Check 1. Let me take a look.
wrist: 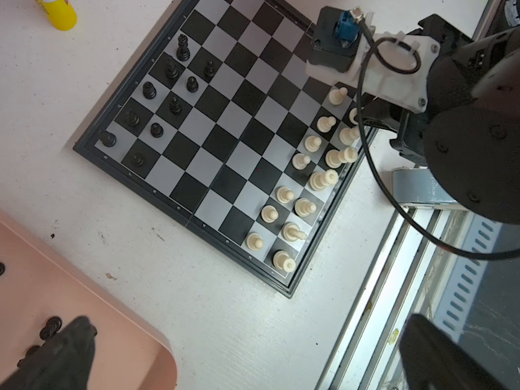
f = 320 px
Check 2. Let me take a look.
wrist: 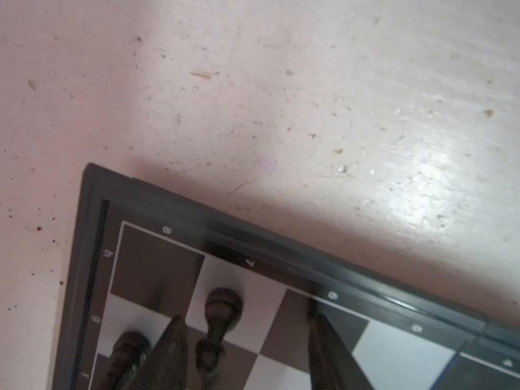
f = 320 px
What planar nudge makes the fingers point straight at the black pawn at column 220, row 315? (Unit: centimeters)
0.7 left, 0.3 up
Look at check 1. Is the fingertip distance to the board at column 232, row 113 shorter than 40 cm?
yep
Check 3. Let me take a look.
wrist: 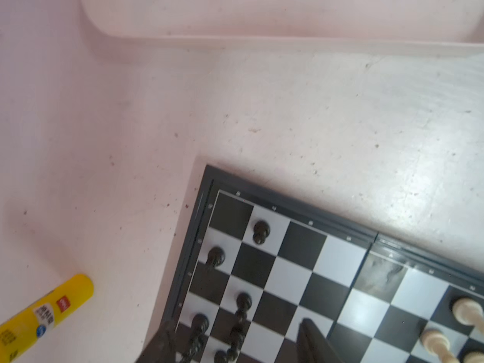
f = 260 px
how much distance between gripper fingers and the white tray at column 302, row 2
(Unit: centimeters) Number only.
19.3
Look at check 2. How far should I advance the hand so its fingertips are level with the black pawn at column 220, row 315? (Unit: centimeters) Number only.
0.6
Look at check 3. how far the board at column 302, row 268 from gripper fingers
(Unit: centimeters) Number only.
10.6
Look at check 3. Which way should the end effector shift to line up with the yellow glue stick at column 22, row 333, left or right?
left
